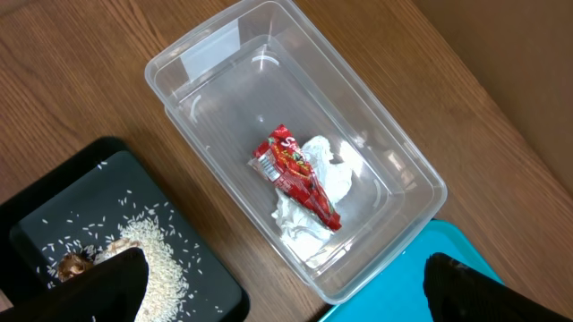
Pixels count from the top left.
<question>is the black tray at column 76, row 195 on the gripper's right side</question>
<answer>No.</answer>
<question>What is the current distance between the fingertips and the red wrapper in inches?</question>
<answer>9.6 inches.</answer>
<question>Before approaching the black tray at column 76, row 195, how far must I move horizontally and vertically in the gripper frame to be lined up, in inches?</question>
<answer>10.3 inches left and 4.8 inches down.</answer>
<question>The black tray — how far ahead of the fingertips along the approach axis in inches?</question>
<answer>9.1 inches.</answer>
